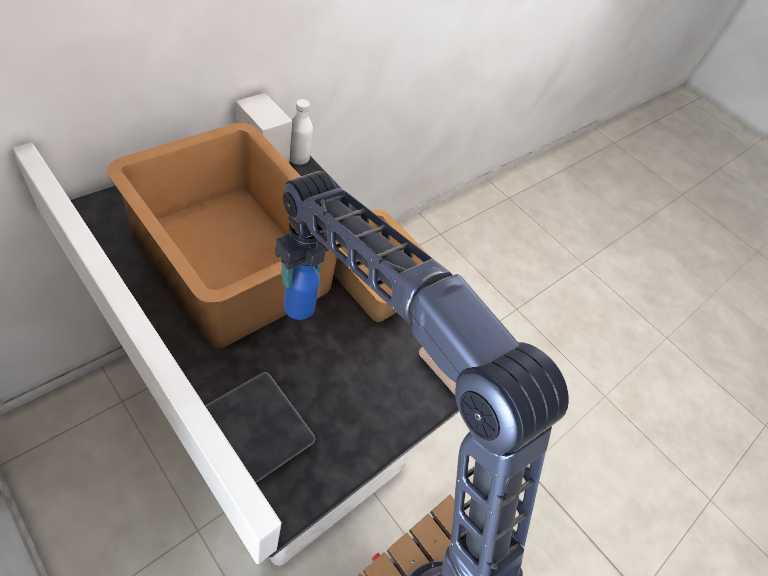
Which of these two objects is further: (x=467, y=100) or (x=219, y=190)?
(x=467, y=100)

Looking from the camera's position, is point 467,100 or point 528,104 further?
point 528,104

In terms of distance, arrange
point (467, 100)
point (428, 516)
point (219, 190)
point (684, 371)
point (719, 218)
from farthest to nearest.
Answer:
point (719, 218) > point (684, 371) > point (467, 100) > point (219, 190) > point (428, 516)

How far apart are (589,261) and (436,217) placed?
930 millimetres

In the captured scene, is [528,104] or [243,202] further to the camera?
[528,104]

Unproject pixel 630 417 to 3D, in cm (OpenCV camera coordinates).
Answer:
(117.1, 61.5, 257.3)

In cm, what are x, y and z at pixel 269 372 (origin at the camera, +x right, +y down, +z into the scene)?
(-29.0, 21.4, 137.0)

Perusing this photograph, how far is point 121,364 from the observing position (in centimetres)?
224.5

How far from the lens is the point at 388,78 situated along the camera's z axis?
83.24 inches

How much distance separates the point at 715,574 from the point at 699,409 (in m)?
0.77

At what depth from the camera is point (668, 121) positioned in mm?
4293

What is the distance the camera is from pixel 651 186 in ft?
12.22

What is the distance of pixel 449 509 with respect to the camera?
1.31 meters

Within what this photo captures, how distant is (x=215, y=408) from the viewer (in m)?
1.26

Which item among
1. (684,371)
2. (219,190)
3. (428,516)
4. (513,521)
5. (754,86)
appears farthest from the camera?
(754,86)

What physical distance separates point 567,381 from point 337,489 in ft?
5.62

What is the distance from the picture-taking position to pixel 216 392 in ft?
4.31

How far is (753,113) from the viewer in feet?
14.52

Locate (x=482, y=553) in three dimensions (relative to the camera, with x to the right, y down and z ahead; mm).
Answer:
(147, 395, 807)

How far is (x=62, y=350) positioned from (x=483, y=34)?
2.11m

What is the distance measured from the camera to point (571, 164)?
3696 mm

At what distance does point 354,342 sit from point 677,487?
5.978 ft

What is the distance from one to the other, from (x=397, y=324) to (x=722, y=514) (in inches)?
74.25
